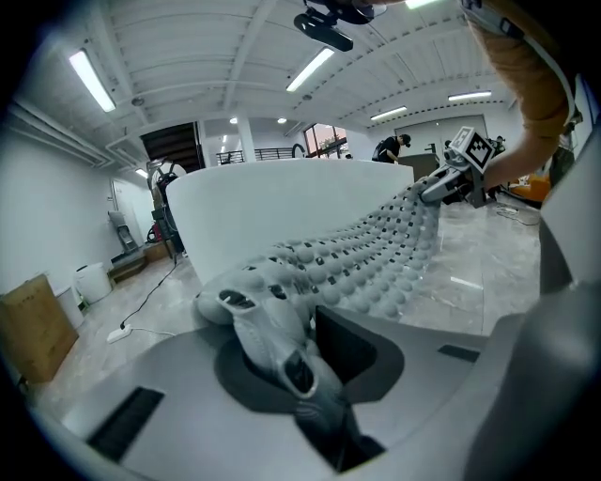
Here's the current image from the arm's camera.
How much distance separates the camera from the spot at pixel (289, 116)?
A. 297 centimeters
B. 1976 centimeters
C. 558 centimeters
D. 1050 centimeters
A.
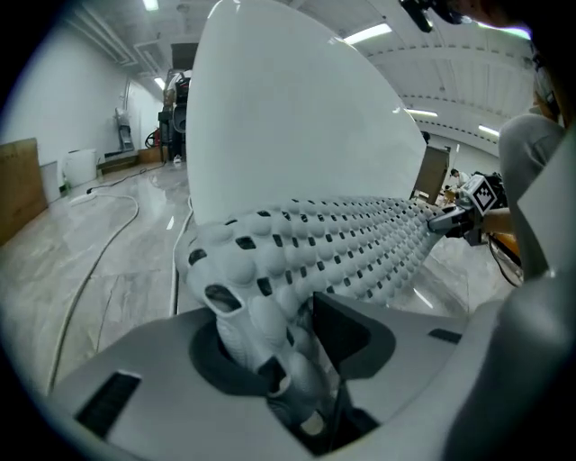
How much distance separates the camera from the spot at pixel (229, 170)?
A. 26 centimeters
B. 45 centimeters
A.
